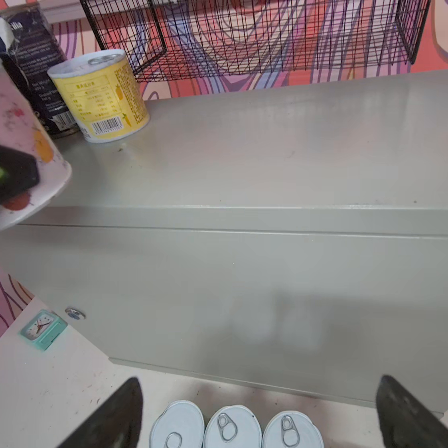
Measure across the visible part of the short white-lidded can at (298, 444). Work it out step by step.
Physical size ≈ 7.4 cm
Endpoints: (262, 444), (323, 444)
Size in the image = 323 - 262 = 61 px
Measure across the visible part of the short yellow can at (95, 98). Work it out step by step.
Physical size ≈ 6.9 cm
Endpoints: (69, 109), (136, 81)
Size in the image = sqrt((136 - 69)^2 + (109 - 81)^2) = 73 px
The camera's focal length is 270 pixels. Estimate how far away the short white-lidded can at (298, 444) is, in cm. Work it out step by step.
Depth = focal length * physical size / size in the image = 270 * 7.4 / 61 = 32.8 cm
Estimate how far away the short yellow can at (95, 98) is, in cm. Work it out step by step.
Depth = focal length * physical size / size in the image = 270 * 6.9 / 73 = 25.5 cm
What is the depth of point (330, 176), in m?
0.18
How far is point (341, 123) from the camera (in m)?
0.23
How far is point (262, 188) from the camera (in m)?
0.19
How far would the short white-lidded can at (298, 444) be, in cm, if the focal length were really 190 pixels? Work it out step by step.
Depth = focal length * physical size / size in the image = 190 * 7.4 / 61 = 23.0 cm
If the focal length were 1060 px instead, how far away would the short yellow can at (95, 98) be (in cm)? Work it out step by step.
Depth = focal length * physical size / size in the image = 1060 * 6.9 / 73 = 100.2 cm
